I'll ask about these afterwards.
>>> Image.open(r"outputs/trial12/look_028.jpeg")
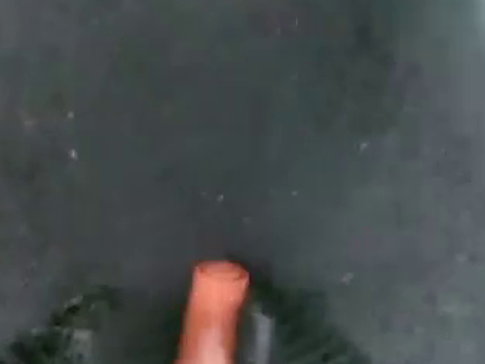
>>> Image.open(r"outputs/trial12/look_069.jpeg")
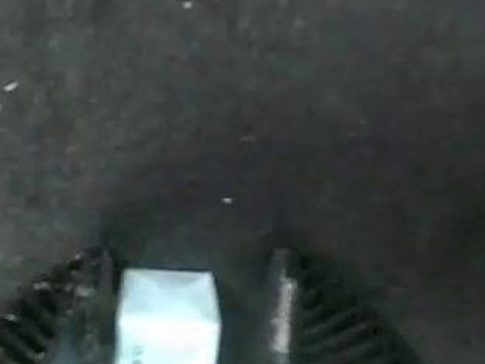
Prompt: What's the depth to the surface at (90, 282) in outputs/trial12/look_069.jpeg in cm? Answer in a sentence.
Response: The surface at (90, 282) in outputs/trial12/look_069.jpeg lies at roughly 11.3 cm from the camera.

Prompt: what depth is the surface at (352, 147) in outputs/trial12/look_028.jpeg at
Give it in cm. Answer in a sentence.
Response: The z-distance from the camera to the surface at (352, 147) in outputs/trial12/look_028.jpeg is 12.3 cm.

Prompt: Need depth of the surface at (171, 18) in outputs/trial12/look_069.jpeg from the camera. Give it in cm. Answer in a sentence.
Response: The surface at (171, 18) in outputs/trial12/look_069.jpeg lies at roughly 10.1 cm from the camera.

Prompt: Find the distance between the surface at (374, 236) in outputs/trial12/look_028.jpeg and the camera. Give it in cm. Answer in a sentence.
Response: The z-distance from the camera to the surface at (374, 236) in outputs/trial12/look_028.jpeg is 13.1 cm.

